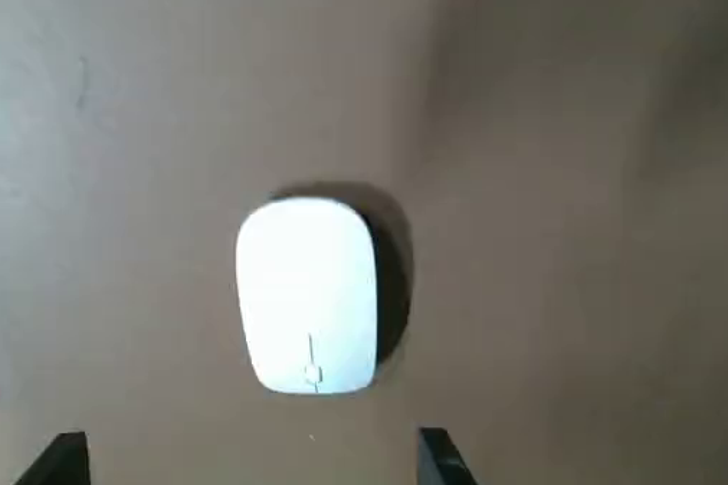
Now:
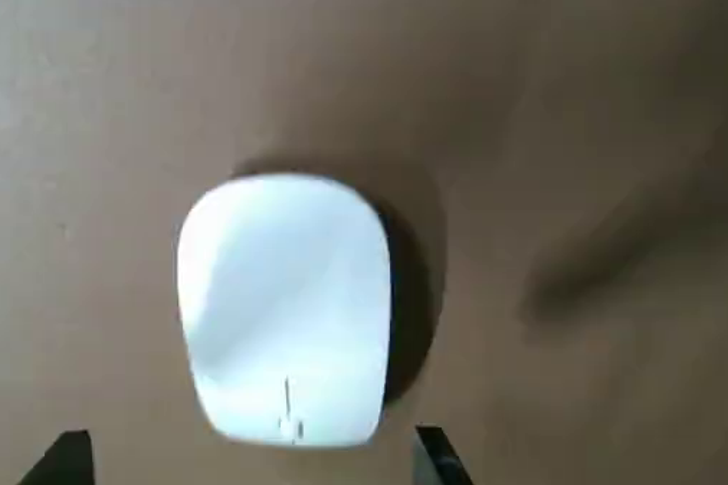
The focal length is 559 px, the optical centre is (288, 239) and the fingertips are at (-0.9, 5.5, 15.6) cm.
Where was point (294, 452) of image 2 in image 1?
[317, 398]
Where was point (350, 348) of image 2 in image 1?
[350, 315]
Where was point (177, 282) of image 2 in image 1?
[236, 276]
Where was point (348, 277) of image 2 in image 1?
[347, 265]
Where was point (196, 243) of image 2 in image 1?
[246, 249]
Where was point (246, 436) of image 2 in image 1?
[282, 387]
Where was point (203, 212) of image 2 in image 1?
[250, 227]
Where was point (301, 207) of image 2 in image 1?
[314, 221]
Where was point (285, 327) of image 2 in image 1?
[307, 301]
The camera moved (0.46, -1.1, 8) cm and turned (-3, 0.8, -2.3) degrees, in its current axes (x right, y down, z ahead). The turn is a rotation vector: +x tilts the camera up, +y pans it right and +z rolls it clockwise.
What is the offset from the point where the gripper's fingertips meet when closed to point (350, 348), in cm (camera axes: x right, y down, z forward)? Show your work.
Same point in image 1: (350, 315)
Lens distortion: small
Corrected for the turn = (350, 315) rotated by (3, -0.8, 2.3) degrees = (339, 288)
Parallax in y = 288 - 348 = -60 px
Pixels from centre = 288 - 239 = 49 px
Depth = (focal length * move down - pixels from centre * move ahead) / parallax = (559 * (-1.1) - 49 * 8) / (-60) = (-614.9 - 392) / (-60) = -1006.9 / (-60) = 16.8 cm
Right of the camera = (x - centre x) * depth / focal length = (350 - 288) * 16.8 / 559 = 1.9 cm
Down from the camera = (y - centre y) * depth / focal length = (348 - 239) * 16.8 / 559 = 3.3 cm
From the fingertips = (right, down, depth) - fingertips = (1.9, 3.3, 16.8) - (-0.9, 5.5, 15.6) = (2.8, -2.2, 1.2) cm
Between the fingers? no
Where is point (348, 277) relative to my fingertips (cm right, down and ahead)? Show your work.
Same point in image 1: (347, 265)
Lens distortion: small
Corrected for the turn = (347, 265) rotated by (3, -0.8, 2.3) degrees = (339, 238)
Parallax in y = 238 - 277 = -39 px
Pixels from centre = 238 - 239 = -1 px
Depth = (focal length * move down - pixels from centre * move ahead) / parallax = (559 * (-1.1) - (-1) * 8) / (-39) = (-614.9 - (-8)) / (-39) = -606.9 / (-39) = 15.6 cm
Right of the camera = (x - centre x) * depth / focal length = (348 - 288) * 15.6 / 559 = 1.7 cm
Down from the camera = (y - centre y) * depth / focal length = (277 - 239) * 15.6 / 559 = 1.1 cm
From the fingertips = (right, down, depth) - fingertips = (1.7, 1.1, 15.6) - (-0.9, 5.5, 15.6) = (2.6, -4.4, 0.0) cm
Between the fingers? no
